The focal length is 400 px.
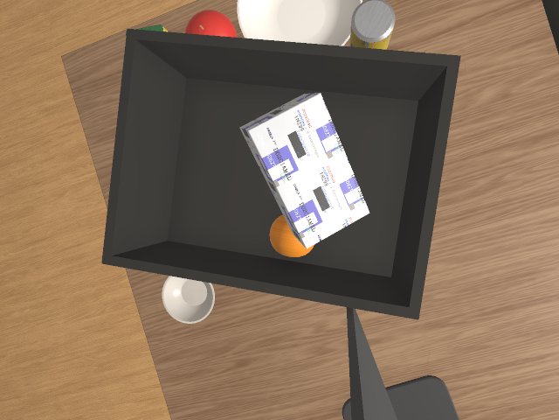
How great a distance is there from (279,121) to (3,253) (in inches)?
69.59

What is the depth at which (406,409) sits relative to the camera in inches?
24.42

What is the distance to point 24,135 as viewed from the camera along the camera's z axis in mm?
1689

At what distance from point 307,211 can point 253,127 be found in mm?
124

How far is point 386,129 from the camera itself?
61.5 centimetres

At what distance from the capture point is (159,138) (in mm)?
597

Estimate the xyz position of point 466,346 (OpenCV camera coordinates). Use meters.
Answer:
(0.289, 0.210, 0.612)

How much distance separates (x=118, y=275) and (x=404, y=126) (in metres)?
1.407

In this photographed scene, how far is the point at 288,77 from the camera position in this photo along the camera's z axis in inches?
22.58

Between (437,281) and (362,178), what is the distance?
7.73 inches

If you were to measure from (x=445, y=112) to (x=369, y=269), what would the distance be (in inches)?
10.91

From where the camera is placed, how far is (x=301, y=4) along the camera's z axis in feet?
2.054

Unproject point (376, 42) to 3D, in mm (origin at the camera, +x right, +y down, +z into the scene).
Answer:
(121, -207, 492)

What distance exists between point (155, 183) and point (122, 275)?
1.178m

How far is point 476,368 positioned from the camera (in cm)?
61.1

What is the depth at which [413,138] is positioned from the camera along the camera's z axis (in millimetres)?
601

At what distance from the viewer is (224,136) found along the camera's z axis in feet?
2.149

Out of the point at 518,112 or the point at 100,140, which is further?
the point at 100,140

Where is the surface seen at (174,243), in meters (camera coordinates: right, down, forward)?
(-0.175, 0.056, 0.659)

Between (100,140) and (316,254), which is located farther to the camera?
(100,140)
